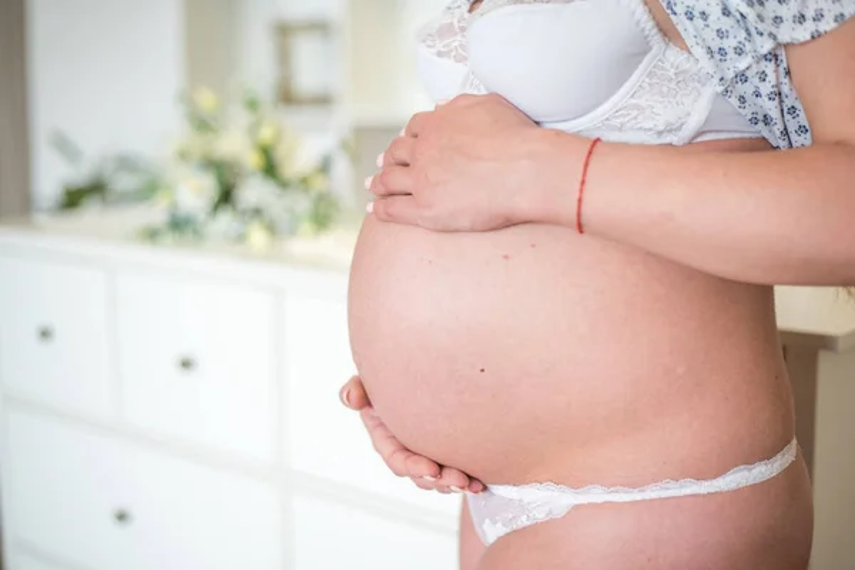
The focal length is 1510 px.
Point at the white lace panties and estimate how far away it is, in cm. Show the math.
Pixel: (562, 499)
Edges: (473, 516), (793, 459)
Size in the image = √((793 − 473)² + (516 − 459)²) = 325 px
Physical size ≈ 22.4 cm
Distance = focal length × physical size ÷ size in the image = 1510 × 22.4 ÷ 325 = 104.1 cm
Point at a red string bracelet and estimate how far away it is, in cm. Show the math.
Pixel: (582, 184)
Edges: (576, 230), (594, 138)
Size in the image = √((594 − 576)² + (230 − 138)²) = 94 px
Physical size ≈ 5.9 cm
Distance = focal length × physical size ÷ size in the image = 1510 × 5.9 ÷ 94 = 94.8 cm
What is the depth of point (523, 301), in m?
1.001
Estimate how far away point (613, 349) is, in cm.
98.8
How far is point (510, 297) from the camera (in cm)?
100.4
